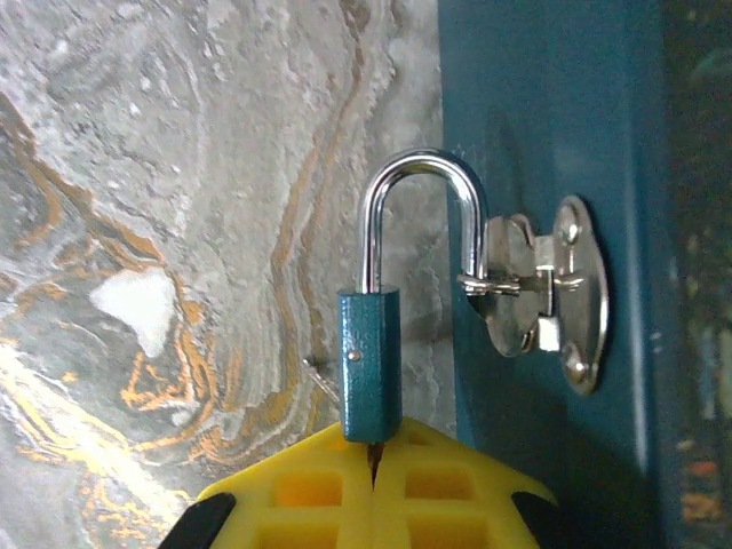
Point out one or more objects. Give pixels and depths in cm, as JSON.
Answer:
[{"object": "padlock", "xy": [368, 364], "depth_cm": 7.3}, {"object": "silver hasp", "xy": [549, 292], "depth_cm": 6.2}]

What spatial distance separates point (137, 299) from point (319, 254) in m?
0.046

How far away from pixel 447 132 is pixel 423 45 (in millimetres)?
24

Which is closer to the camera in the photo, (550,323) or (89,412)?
(550,323)

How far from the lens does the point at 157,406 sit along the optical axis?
0.357 ft

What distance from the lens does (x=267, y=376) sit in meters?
0.111

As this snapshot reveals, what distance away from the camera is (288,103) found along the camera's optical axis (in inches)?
4.40

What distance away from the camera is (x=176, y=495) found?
0.359 feet

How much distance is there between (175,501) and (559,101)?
119 millimetres

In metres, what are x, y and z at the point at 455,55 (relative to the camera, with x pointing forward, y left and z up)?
(0.104, -0.021, 0.051)

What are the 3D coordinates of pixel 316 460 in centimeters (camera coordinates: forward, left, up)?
(7.4, 0.8, -3.1)

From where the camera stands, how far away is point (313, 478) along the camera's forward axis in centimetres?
7.2

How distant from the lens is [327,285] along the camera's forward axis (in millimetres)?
113

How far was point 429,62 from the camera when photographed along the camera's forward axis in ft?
0.377

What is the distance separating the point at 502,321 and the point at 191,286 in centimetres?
7.4

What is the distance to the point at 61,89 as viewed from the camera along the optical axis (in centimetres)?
10.7

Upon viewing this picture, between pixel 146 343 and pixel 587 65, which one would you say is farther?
pixel 146 343

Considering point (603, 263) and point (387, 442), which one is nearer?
point (603, 263)
